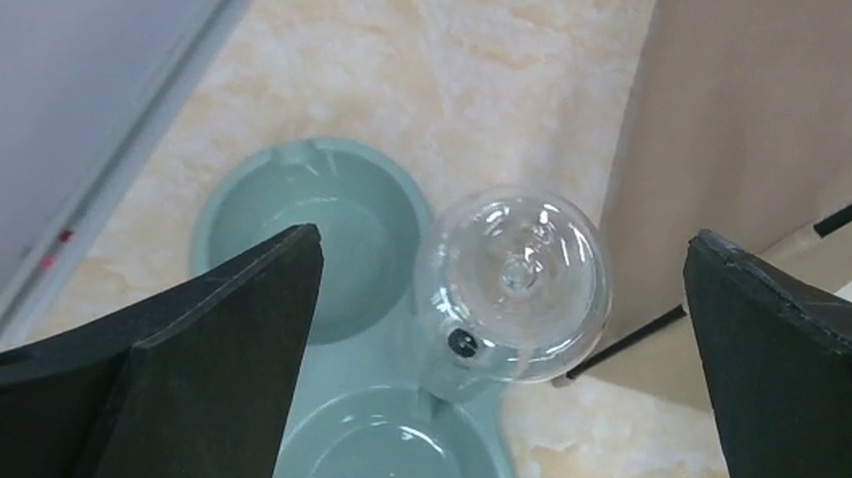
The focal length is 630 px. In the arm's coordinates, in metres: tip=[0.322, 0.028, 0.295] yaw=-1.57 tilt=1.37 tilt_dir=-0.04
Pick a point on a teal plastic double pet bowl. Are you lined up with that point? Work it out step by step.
Teal plastic double pet bowl: at (384, 465)
Spot straight below the gripper: (466, 307)
Offset right in the image ≈ -0.017 m
Offset up in the image ≈ -0.035 m
Image right, in the arm's axes = (cos(yaw), sin(yaw)) = (cos(-1.57), sin(-1.57)) = (0.001, -1.000)
Image up, in the arm's axes = (-sin(yaw), cos(yaw)) = (1.000, 0.001)
Move = offset right × image right + offset up × image up = -0.017 × (0.001, -1.000) + (-0.035) × (1.000, 0.001) = (-0.035, 0.017) m
Goal = tip + move = (0.322, 0.028) + (-0.035, 0.017) = (0.287, 0.045) m
Distance to move = √((-0.035)² + 0.017²) = 0.039 m
Lined up (within 0.02 m)? 0.039 ≥ 0.02, so no
